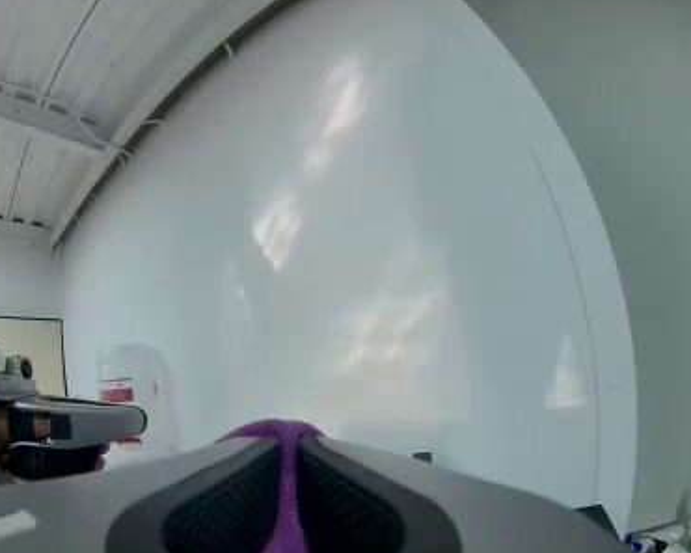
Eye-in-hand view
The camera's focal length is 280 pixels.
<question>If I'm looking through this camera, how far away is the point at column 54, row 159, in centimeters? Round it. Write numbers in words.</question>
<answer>One hundred fifty-nine centimetres.</answer>
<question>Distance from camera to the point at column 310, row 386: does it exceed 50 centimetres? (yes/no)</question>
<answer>Yes.</answer>
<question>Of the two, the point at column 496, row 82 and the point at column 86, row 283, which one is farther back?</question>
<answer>The point at column 86, row 283.</answer>
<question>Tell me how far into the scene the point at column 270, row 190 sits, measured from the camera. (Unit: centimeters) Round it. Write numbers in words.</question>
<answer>Ninety-seven centimetres.</answer>
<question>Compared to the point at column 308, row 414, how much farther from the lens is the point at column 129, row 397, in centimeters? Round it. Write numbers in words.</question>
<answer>Eighteen centimetres.</answer>
